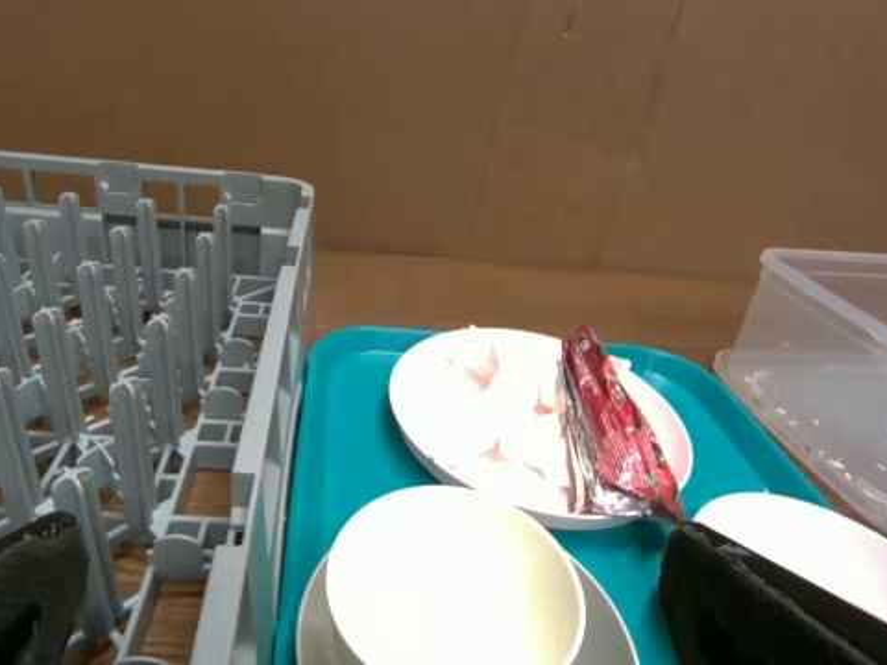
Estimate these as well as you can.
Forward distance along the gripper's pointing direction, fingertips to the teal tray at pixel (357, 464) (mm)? 207 millimetres
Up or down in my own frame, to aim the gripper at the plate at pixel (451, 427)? down
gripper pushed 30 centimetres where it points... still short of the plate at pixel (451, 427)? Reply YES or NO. NO
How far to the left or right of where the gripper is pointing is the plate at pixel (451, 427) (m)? right 0.046 metres
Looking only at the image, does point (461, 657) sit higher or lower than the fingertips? lower
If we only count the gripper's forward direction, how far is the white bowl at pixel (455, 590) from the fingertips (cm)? 5.9 centimetres
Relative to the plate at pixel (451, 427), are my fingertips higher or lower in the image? lower
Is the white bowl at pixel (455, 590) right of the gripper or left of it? right
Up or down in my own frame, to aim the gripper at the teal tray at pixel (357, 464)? down
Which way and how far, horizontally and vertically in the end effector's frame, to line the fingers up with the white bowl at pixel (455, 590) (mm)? right 25 millimetres and down 78 millimetres
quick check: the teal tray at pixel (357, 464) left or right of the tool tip left
